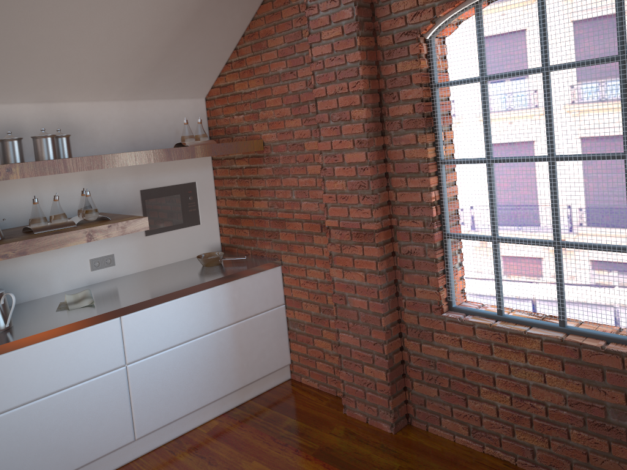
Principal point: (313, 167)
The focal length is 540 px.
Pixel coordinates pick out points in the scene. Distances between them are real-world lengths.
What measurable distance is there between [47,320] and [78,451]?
2.26 ft

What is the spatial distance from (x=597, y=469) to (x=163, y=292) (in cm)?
236

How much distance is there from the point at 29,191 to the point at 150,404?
57.9 inches

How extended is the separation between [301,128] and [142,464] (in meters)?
2.13

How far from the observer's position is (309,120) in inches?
134

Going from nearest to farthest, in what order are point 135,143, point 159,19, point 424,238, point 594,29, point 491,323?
point 491,323 → point 424,238 → point 159,19 → point 135,143 → point 594,29

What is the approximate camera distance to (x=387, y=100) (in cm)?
295

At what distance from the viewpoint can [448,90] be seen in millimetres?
2956

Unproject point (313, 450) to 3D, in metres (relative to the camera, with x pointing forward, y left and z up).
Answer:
(2.93, 0.00, -1.54)

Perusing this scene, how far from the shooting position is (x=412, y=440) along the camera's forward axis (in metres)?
2.94

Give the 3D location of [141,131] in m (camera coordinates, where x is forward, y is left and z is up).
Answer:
(3.82, 1.22, 0.25)

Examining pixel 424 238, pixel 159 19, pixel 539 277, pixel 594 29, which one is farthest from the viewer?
pixel 539 277

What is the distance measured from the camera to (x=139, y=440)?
3.03 meters

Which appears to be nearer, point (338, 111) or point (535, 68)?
point (535, 68)

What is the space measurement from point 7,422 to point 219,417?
125cm

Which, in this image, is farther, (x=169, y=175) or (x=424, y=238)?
(x=169, y=175)

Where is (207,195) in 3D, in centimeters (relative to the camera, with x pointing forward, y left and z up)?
(419, 83, -22)

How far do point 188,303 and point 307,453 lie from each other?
1.08 m

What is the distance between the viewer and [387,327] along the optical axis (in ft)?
9.87

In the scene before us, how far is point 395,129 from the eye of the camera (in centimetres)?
294

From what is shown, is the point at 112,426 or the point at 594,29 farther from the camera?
the point at 594,29

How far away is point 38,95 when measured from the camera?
3.29 metres

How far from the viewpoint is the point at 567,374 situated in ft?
7.95
